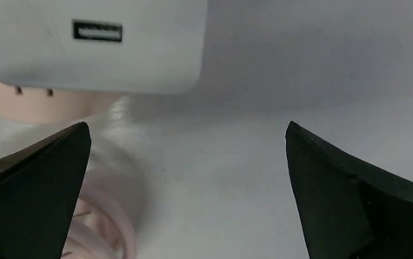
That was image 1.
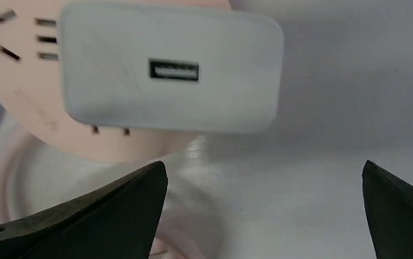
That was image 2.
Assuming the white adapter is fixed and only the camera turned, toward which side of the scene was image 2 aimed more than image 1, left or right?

left

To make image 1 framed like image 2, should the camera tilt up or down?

up

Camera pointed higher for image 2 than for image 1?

yes

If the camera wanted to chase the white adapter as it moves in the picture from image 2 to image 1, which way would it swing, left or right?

left

